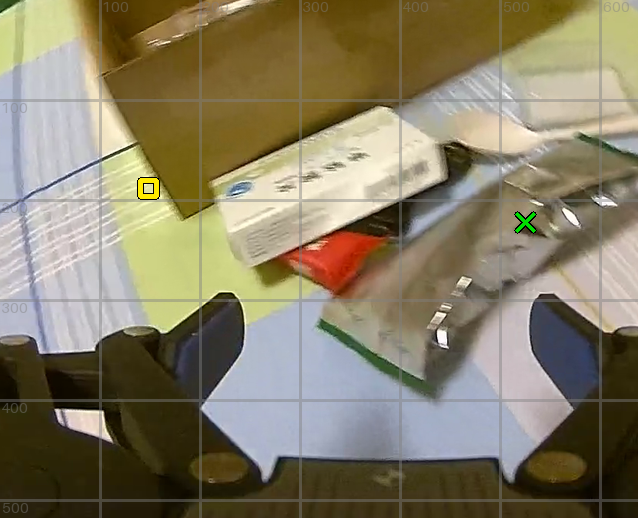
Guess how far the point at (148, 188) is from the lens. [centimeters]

38 cm, roughly.

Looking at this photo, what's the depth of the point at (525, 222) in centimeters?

Close to 26 cm.

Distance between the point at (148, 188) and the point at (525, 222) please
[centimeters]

25 cm or so.

